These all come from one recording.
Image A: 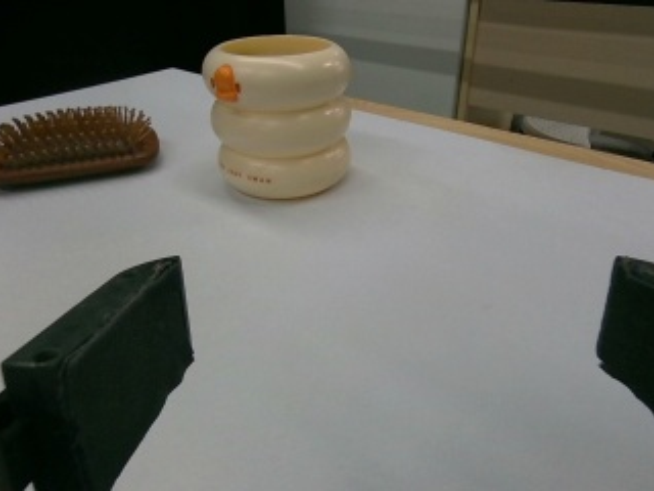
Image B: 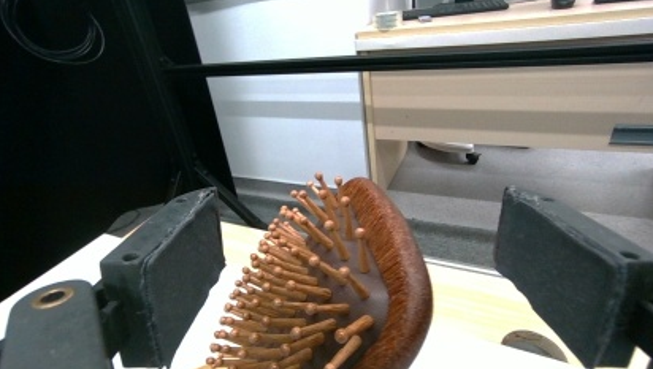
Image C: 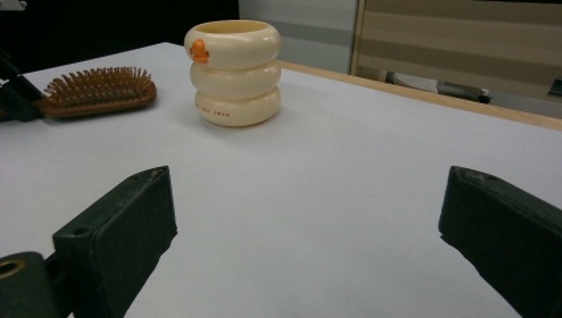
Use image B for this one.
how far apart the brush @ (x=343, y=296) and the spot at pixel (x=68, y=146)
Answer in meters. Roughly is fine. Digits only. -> 1.42
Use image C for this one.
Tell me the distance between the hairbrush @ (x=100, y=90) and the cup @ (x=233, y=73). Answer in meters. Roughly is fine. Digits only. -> 0.19
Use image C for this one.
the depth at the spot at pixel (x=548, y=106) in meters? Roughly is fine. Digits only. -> 1.14
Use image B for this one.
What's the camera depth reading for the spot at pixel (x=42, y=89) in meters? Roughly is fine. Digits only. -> 1.10
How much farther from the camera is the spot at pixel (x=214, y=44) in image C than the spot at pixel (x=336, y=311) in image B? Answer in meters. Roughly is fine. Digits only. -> 0.17
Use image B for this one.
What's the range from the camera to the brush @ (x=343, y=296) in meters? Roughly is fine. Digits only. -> 0.10
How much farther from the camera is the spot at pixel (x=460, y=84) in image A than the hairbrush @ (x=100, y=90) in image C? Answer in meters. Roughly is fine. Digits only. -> 1.07
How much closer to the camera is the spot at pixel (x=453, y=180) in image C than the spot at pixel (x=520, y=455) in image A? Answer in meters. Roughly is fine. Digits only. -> 0.08
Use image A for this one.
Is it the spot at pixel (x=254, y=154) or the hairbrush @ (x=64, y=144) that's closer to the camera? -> spot at pixel (x=254, y=154)
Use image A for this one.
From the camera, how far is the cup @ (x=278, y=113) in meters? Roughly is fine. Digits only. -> 0.29
